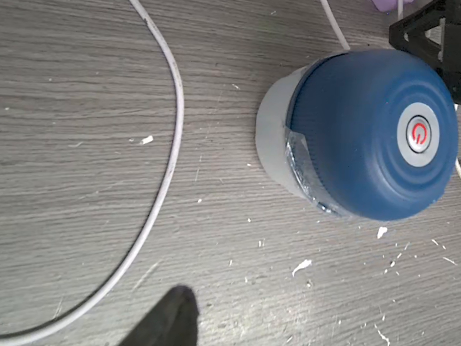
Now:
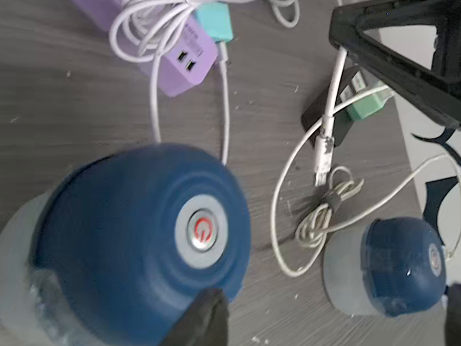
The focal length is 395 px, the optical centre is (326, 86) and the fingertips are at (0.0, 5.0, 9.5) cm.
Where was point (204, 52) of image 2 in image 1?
out of view
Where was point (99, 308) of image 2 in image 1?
[332, 173]
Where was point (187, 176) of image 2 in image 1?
[411, 84]
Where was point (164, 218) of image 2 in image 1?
[389, 115]
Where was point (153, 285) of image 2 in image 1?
[377, 167]
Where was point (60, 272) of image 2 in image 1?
[308, 138]
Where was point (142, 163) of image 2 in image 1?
[373, 64]
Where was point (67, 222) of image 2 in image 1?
[314, 100]
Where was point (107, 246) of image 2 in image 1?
[345, 127]
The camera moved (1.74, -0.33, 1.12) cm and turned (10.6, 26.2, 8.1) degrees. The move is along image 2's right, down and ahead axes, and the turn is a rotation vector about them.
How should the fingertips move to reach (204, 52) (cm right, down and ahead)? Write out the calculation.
Same point in image 1: out of view, so can't triangulate
Estimated depth ≈ 32.3 cm
Right of the camera ≈ -10.0 cm
Down from the camera ≈ -2.6 cm
Offset = (right, down, depth) − fingertips = (-10.0, -2.6, 32.3) − (0.0, 5.0, 9.5) = (-10.0, -7.6, 22.8) cm
If I closed now, would that point be between the fingertips? no
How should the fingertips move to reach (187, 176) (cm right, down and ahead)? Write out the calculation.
Same point in image 1: (411, 84)
Lens distortion: small
Without the rotation = (411, 84) rotated by (-10.6, -26.2, -8.1) degrees = (231, 160)
Parallax in x = 231 − 187 = 44 px
Pixels from centre = 231 − 326 = -95 px
Depth = (focal length × move right − pixels from centre × move ahead) ÷ parallax = (395 × 1.74 − (-95) × 1.12) ÷ 44 = (687.3 − (-106.4)) ÷ 44 = 793.7 ÷ 44 = 18.0 cm
Right of the camera ≈ -6.3 cm
Down from the camera ≈ 3.9 cm
Offset = (right, down, depth) − fingertips = (-6.3, 3.9, 18.0) − (0.0, 5.0, 9.5) = (-6.3, -1.1, 8.5) cm
If I closed now, would that point be between the fingertips? no
